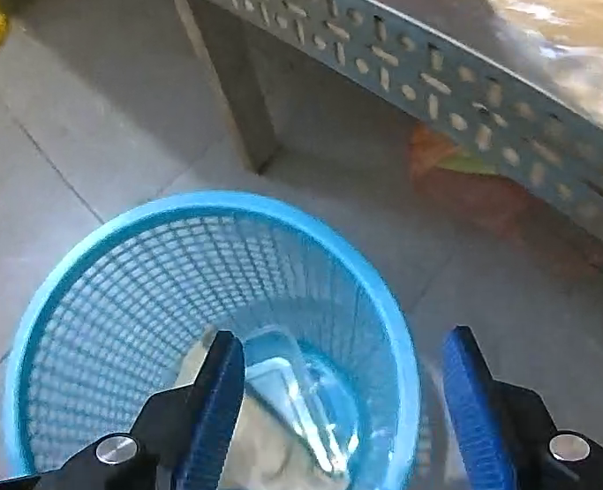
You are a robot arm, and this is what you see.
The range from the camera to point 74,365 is 35.3 cm.
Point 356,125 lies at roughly 62.2 cm from the camera.
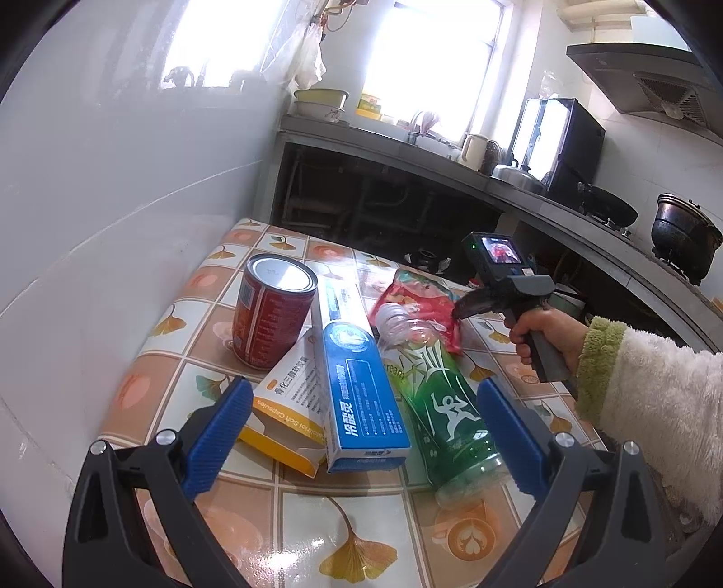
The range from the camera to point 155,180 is 22.4 cm.
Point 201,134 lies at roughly 30.1 cm from the camera.
